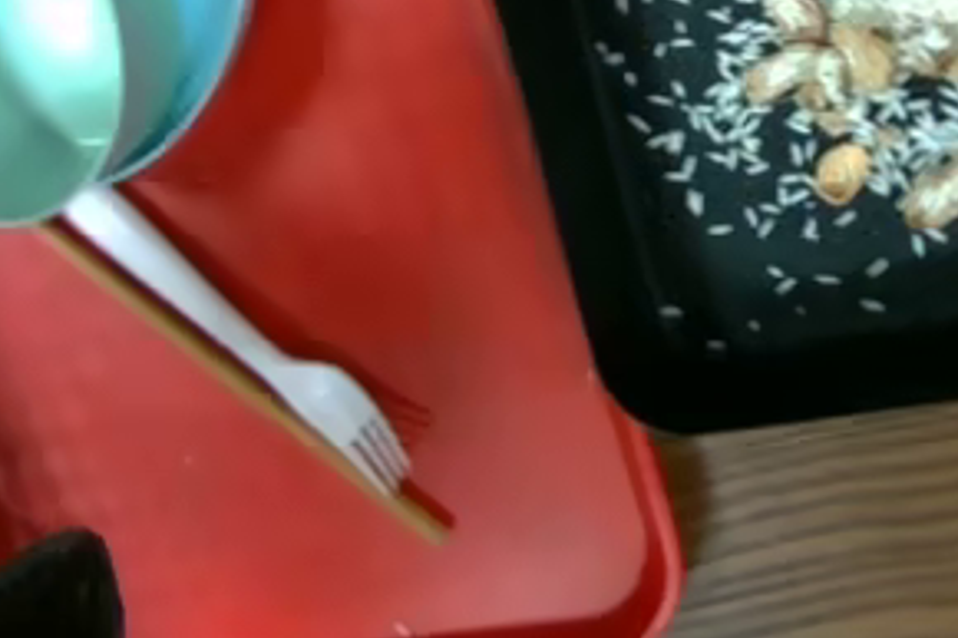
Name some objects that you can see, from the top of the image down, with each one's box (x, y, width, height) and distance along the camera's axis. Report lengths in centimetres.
- white plastic fork: [63, 185, 347, 311]; 37.3 cm
- wooden chopstick: [40, 225, 409, 317]; 38.2 cm

